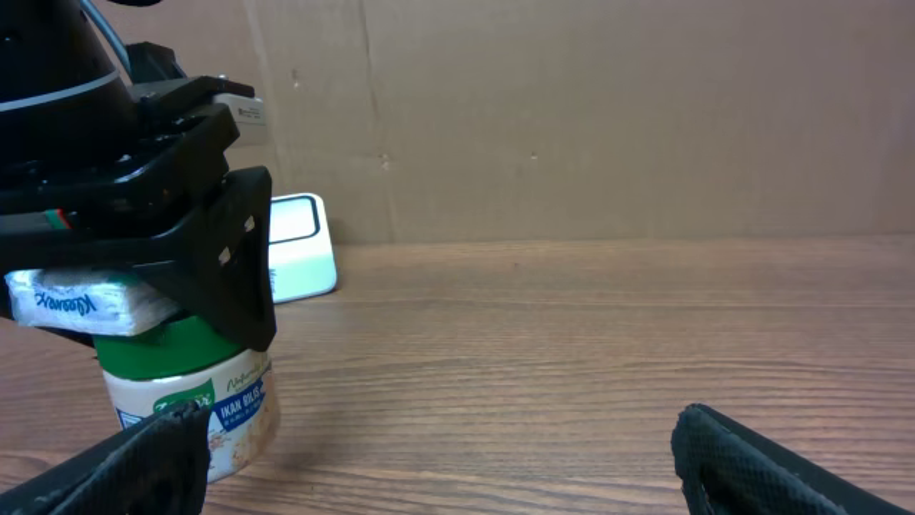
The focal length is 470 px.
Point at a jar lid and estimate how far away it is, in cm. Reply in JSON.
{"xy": [179, 348], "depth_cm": 18.2}
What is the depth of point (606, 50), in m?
0.522
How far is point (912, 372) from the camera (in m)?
0.357
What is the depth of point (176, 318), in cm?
18.1
